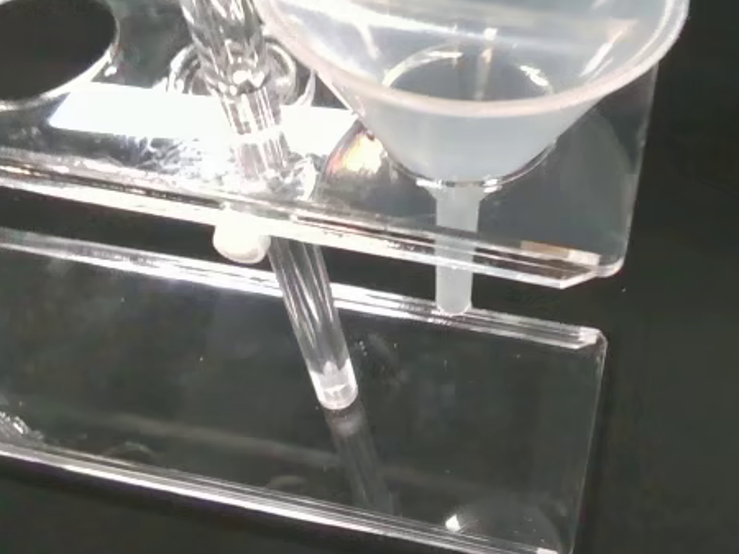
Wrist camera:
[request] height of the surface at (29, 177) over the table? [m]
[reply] 0.178
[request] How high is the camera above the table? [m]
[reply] 0.354
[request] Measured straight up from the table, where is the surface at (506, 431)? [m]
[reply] 0.000
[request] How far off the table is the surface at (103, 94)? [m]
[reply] 0.178
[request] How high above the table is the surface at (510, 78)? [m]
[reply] 0.184
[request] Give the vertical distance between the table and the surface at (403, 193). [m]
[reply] 0.175
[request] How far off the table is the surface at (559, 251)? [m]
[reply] 0.174
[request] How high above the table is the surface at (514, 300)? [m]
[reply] 0.000
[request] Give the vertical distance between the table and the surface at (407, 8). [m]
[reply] 0.193
